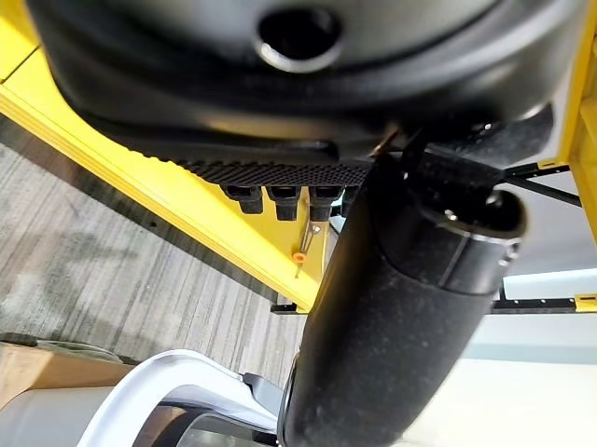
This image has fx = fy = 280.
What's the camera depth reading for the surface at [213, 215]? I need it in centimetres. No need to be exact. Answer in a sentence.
The camera sees the surface at [213, 215] at a depth of 55 cm.

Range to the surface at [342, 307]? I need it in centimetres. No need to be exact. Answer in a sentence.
In camera coordinates, the surface at [342, 307] has a depth of 8 cm.

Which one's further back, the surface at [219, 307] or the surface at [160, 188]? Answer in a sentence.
Comparing how far the surface at [219, 307] and the surface at [160, 188] are from the camera, the farther is the surface at [219, 307].

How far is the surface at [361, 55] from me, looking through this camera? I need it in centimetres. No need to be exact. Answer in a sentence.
From where the picture was taken, the surface at [361, 55] is about 5 cm away.

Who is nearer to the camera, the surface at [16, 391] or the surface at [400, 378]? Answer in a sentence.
Between the surface at [16, 391] and the surface at [400, 378], the one that comes first in depth is the surface at [400, 378].

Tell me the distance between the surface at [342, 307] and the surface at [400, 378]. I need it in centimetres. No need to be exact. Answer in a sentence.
The Euclidean distance from the surface at [342, 307] to the surface at [400, 378] measures 3 cm.

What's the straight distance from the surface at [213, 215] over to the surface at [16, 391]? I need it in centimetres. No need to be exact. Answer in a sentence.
The distance separating the surface at [213, 215] and the surface at [16, 391] is roughly 37 cm.

